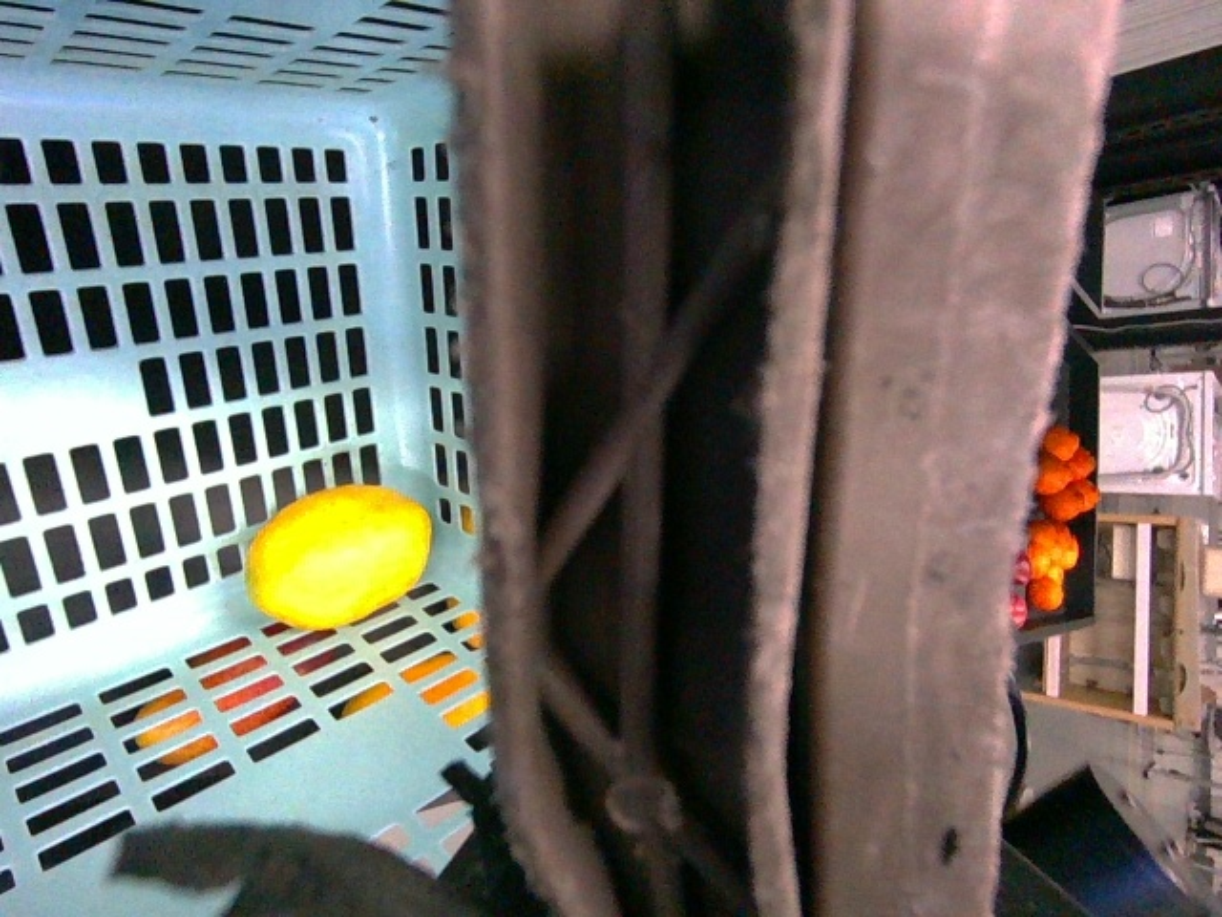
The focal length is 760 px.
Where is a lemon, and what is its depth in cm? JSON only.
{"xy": [340, 554], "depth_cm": 31.4}
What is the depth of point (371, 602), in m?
0.326
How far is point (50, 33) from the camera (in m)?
0.196
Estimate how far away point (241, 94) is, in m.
0.267
